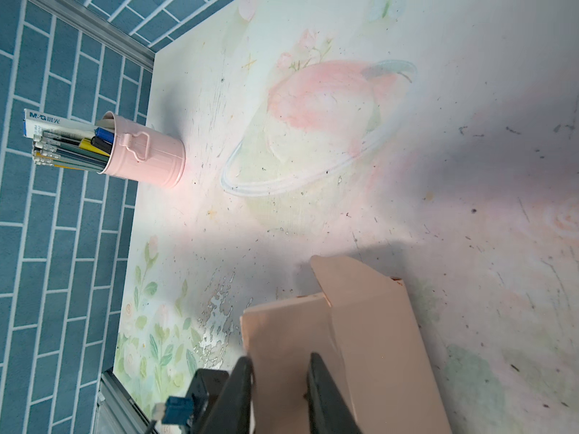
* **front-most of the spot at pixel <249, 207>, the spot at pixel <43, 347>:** the spot at pixel <249, 207>
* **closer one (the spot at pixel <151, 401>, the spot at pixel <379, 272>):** the spot at pixel <379, 272>
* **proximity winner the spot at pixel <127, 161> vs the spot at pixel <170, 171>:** the spot at pixel <127, 161>
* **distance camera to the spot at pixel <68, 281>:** 19.5 in
